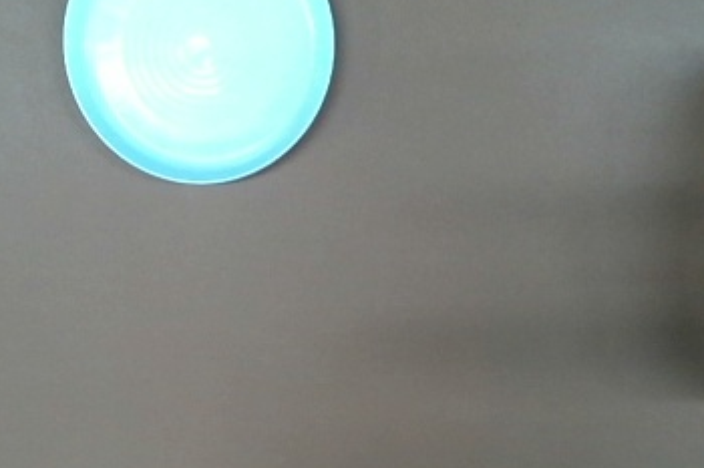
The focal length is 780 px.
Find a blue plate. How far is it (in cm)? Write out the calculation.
Location: (198, 25)
Edges: (65, 43), (332, 43)
Size in pixels = 332 − 65 = 267 px
Real size ≈ 18.3 cm
Distance from the camera = focal length × real size ÷ size in pixels = 780 × 18.3 ÷ 267 = 53.5 cm
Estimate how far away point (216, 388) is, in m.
0.599
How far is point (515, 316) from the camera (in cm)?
57.9
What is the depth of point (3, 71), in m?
0.553
